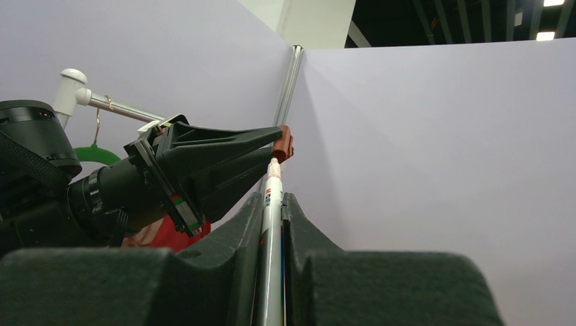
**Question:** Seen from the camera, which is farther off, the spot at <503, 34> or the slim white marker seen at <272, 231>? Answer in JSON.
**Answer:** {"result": "spot at <503, 34>"}

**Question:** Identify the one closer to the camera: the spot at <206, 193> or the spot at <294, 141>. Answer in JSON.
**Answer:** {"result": "spot at <206, 193>"}

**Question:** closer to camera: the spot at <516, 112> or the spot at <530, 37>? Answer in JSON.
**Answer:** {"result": "spot at <516, 112>"}

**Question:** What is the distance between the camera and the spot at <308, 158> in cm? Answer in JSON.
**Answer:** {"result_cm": 97.8}

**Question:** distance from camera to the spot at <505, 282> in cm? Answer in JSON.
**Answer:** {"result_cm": 61.3}

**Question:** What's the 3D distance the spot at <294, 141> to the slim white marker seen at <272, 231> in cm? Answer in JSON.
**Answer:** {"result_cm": 92.0}

